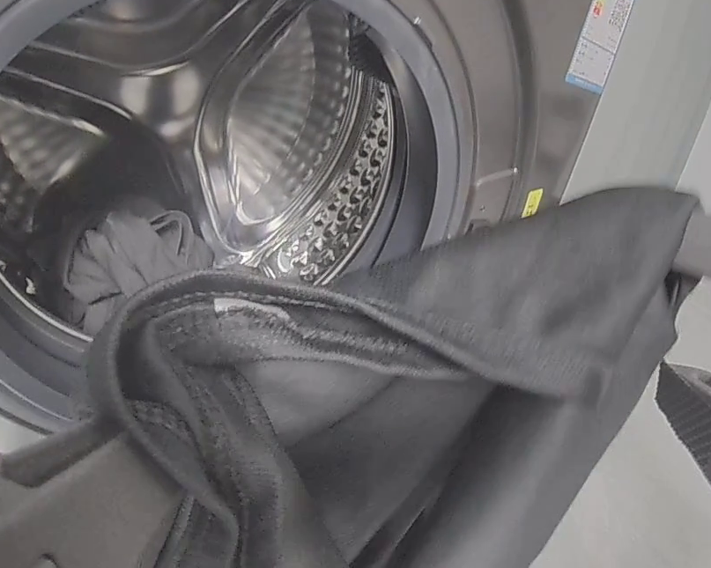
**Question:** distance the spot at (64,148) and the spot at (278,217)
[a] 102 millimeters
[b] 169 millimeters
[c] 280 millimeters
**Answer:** [c] 280 millimeters

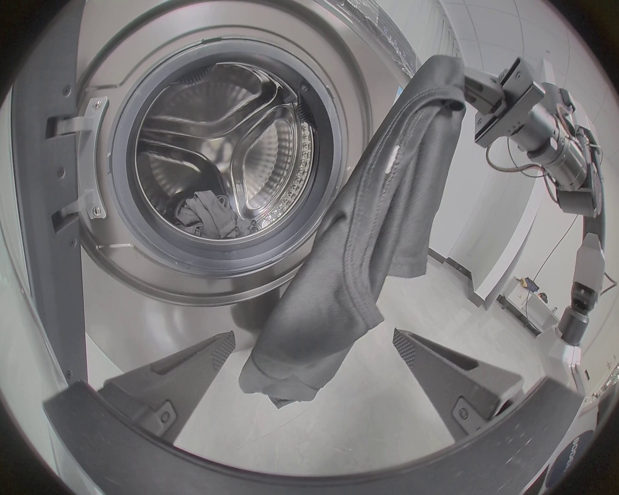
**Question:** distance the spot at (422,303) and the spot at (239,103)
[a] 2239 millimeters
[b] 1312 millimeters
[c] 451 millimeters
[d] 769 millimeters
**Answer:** [b] 1312 millimeters

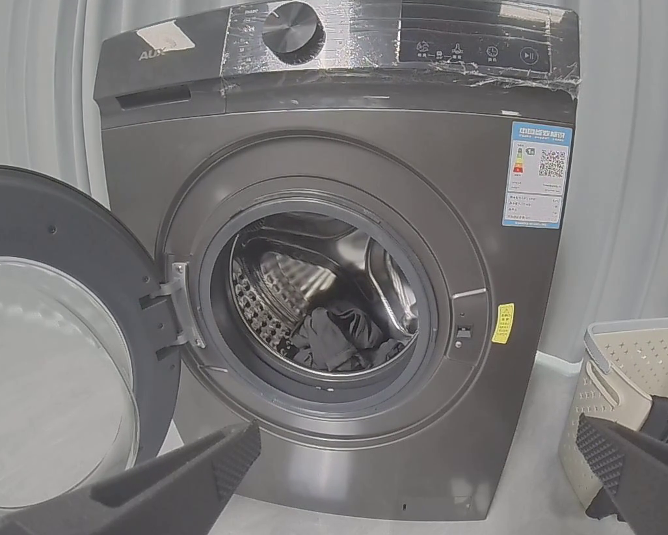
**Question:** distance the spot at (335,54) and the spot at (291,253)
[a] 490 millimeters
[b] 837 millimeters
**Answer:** [a] 490 millimeters

